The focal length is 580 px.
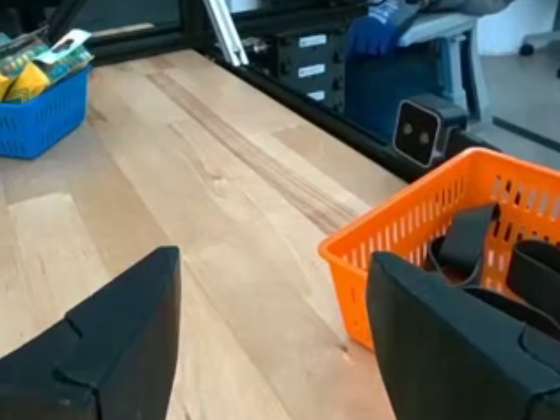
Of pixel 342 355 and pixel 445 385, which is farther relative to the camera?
pixel 342 355

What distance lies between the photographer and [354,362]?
322 millimetres

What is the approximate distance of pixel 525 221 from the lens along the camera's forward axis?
0.38 metres

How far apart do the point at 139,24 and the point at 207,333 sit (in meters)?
0.54

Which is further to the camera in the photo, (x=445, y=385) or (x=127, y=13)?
(x=127, y=13)

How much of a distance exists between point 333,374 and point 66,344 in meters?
0.26

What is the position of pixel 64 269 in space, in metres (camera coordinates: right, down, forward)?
(-0.144, 0.040, 0.373)

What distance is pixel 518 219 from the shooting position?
379mm

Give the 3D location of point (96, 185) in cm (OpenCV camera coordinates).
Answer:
(-15.3, -2.0, 46.5)

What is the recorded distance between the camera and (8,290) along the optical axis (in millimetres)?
352

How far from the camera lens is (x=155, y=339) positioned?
0.08m

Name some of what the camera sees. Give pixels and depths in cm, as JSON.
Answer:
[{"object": "packets", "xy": [13, 64], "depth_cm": 47.7}]

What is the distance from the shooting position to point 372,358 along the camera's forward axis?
32.7cm

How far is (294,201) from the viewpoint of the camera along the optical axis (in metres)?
0.45

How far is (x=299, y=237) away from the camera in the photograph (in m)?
0.41

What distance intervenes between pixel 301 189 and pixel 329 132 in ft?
0.38

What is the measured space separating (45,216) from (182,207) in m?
0.11

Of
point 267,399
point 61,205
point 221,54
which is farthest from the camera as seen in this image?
point 221,54
